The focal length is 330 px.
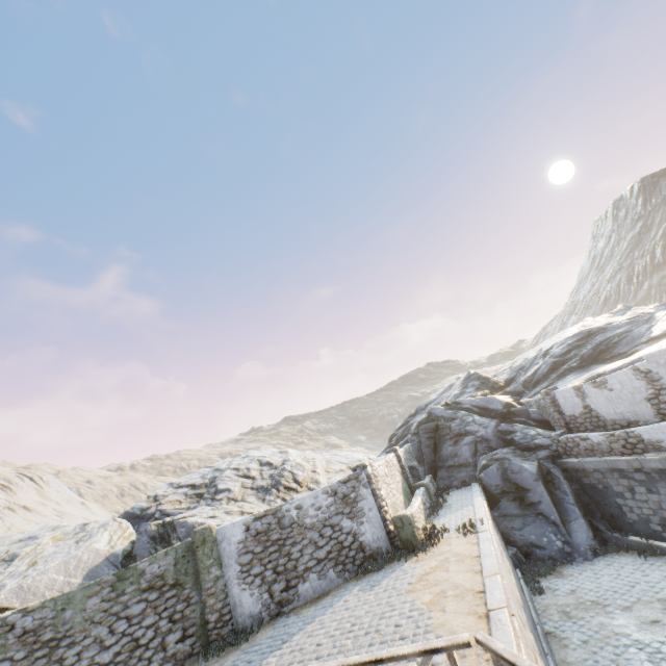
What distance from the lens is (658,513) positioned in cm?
1202

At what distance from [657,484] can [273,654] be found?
45.3 ft

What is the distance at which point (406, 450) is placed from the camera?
2169 cm

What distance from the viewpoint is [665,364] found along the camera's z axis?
38.1 ft

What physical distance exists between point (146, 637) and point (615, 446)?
17628 millimetres

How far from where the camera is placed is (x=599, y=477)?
46.8ft

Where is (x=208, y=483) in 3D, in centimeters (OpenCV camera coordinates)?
(-766, 926, 2050)

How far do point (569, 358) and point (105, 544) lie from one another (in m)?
30.5

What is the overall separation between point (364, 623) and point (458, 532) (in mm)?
5001

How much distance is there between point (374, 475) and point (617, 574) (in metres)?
9.14

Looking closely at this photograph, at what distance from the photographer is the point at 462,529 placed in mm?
11625

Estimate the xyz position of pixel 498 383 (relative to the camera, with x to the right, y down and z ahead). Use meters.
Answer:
(14.49, 4.41, 29.08)

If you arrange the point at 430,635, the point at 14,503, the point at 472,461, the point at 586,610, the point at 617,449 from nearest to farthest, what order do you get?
the point at 430,635 → the point at 586,610 → the point at 617,449 → the point at 472,461 → the point at 14,503

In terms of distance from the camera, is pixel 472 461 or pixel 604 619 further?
pixel 472 461

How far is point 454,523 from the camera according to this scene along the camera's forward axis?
12742 millimetres

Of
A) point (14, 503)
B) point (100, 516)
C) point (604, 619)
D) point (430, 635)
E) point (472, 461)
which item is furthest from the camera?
point (100, 516)

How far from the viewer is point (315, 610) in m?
9.74

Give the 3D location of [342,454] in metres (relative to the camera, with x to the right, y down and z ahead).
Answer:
(0.84, 10.36, 28.45)

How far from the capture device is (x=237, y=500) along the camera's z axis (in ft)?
57.6

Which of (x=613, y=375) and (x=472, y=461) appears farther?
(x=472, y=461)

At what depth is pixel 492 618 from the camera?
6.08 meters

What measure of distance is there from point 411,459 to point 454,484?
3.25 metres
